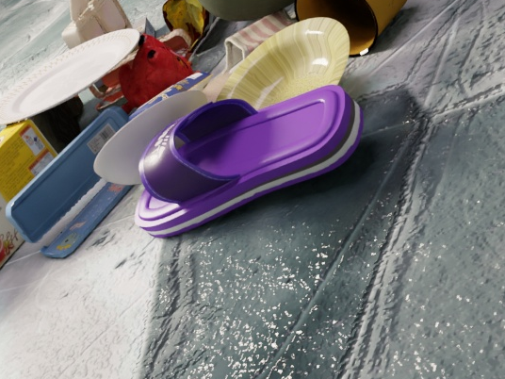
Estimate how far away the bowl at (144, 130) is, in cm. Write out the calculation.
Edges: (188, 90), (111, 182)
Actual size across the view ~ 13.4 cm
Apparent size = sqrt((188 - 111)**2 + (182 - 90)**2) = 120 px
Focal length ~ 860 px
Depth = focal length * actual size / apparent size = 860 * 13.4 / 120 = 96.0 cm
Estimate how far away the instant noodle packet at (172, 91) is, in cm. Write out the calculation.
Edges: (130, 113), (209, 74)
Actual size across the view ~ 10.3 cm
Apparent size = sqrt((209 - 130)**2 + (113 - 74)**2) = 88 px
Depth = focal length * actual size / apparent size = 860 * 10.3 / 88 = 100.7 cm
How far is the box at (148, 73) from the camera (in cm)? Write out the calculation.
Edges: (122, 109), (186, 57)
Actual size across the view ~ 12.3 cm
Apparent size = sqrt((186 - 122)**2 + (109 - 57)**2) = 82 px
Depth = focal length * actual size / apparent size = 860 * 12.3 / 82 = 129.0 cm
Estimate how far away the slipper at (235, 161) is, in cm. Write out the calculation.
Edges: (136, 206), (360, 111)
Actual size across the view ~ 23.1 cm
Apparent size = sqrt((360 - 136)**2 + (206 - 111)**2) = 243 px
Depth = focal length * actual size / apparent size = 860 * 23.1 / 243 = 81.8 cm
